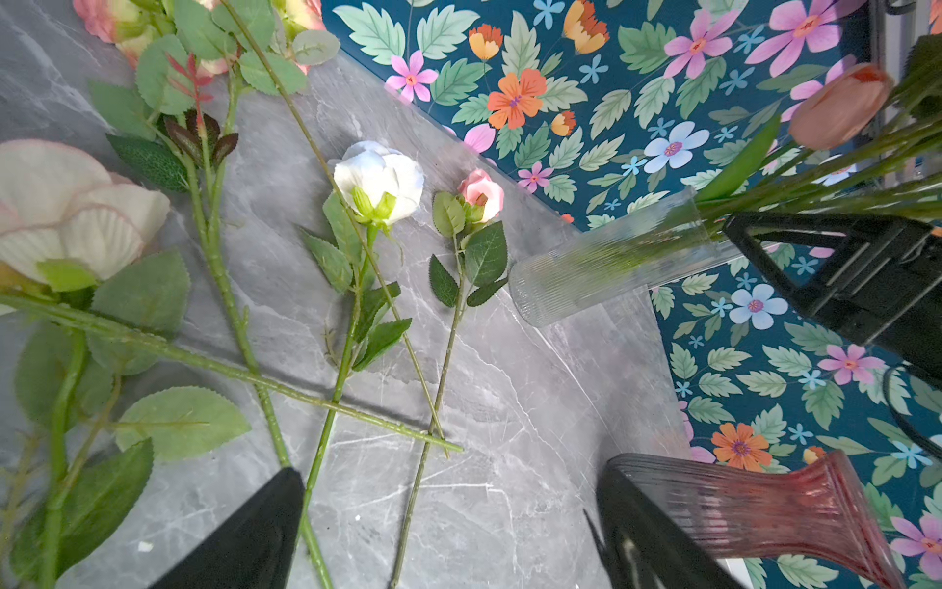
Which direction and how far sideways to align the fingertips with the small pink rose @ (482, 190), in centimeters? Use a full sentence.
Seen from the wrist camera, the small pink rose @ (482, 190) is offset from the fingertips by 3.0 centimeters to the right.
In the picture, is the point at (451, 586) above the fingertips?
No.
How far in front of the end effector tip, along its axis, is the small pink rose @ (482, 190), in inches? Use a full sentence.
Along where the gripper points, the separation between its tips and the small pink rose @ (482, 190) is 12.5 inches.
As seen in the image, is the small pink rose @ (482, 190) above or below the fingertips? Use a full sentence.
In the image, the small pink rose @ (482, 190) is above the fingertips.
